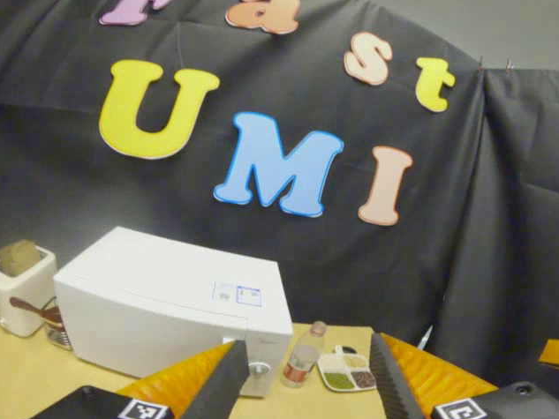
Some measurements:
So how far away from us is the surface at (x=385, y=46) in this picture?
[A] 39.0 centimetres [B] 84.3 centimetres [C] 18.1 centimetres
[B]

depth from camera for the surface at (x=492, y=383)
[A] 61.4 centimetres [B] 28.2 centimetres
[A]

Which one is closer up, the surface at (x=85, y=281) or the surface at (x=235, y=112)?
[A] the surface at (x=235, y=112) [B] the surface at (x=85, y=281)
[B]

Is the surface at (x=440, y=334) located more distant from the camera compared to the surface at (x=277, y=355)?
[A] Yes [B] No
[A]

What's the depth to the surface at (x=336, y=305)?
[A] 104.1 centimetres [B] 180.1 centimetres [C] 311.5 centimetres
[A]

